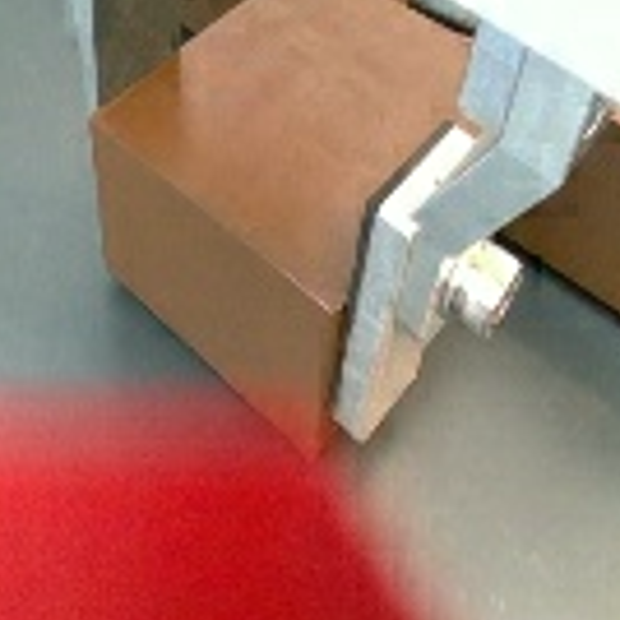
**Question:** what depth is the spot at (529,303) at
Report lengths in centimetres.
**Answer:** Roughly 17.4 centimetres

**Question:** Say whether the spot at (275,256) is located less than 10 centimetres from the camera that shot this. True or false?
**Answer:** False

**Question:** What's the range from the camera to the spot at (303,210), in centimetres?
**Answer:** Roughly 14.3 centimetres

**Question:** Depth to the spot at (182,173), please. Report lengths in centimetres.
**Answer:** Roughly 14.5 centimetres

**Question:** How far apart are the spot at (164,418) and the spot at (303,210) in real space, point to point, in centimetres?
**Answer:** Roughly 4.1 centimetres

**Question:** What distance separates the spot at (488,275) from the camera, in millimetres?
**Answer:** Roughly 118 millimetres

